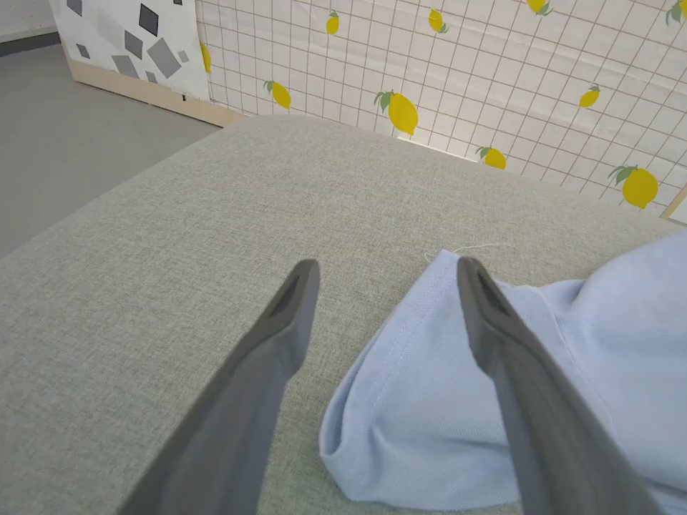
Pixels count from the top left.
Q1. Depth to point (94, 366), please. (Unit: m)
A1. about 0.171 m

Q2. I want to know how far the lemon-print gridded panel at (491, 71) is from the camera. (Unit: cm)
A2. about 71.4 cm

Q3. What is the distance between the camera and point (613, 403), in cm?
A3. about 16.3 cm

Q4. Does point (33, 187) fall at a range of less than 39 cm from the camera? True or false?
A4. false

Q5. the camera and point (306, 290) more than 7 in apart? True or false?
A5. false

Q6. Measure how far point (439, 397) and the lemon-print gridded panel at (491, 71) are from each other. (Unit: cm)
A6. about 77.8 cm

